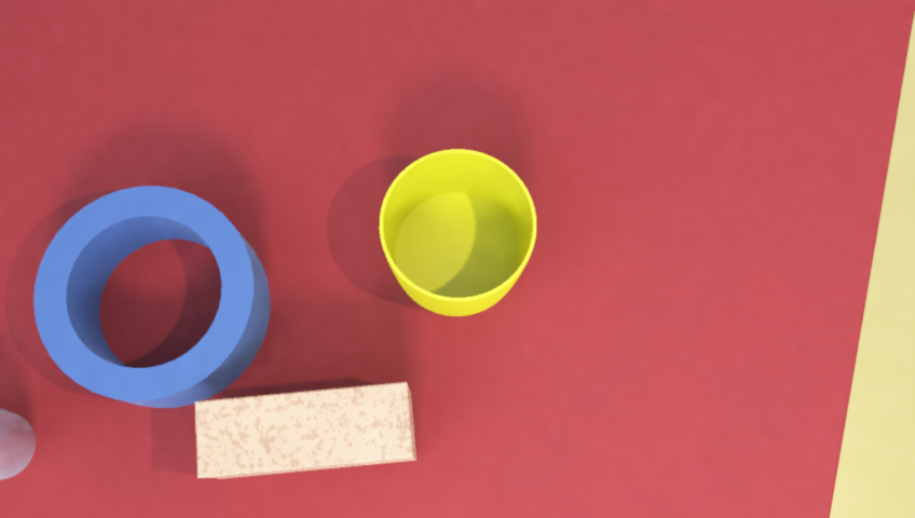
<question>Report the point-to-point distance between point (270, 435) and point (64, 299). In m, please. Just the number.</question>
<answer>0.125</answer>
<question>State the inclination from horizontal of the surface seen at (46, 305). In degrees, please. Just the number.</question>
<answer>0</answer>
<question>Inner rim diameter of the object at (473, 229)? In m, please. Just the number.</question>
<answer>0.073</answer>
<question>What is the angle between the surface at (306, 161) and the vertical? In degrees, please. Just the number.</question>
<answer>90</answer>
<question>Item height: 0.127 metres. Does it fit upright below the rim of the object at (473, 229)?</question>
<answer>No.</answer>
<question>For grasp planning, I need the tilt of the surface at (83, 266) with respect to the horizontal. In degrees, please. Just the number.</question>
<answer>90</answer>
